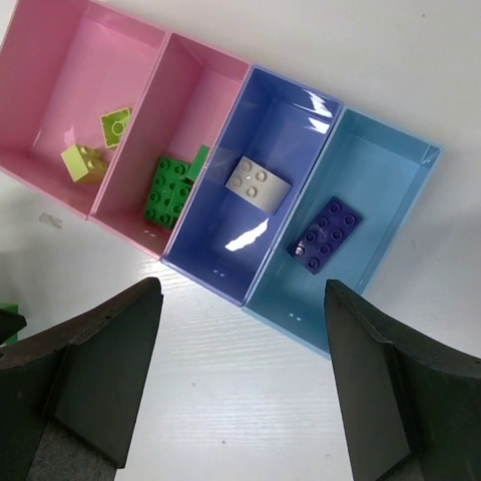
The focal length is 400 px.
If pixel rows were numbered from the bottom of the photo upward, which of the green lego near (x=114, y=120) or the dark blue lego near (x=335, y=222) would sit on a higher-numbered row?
the green lego

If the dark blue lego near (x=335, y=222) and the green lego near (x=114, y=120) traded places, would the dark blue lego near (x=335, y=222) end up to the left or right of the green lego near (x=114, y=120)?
left

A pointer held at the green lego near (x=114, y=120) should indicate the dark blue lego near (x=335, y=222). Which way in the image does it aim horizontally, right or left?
right

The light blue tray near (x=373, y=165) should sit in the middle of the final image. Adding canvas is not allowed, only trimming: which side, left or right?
left

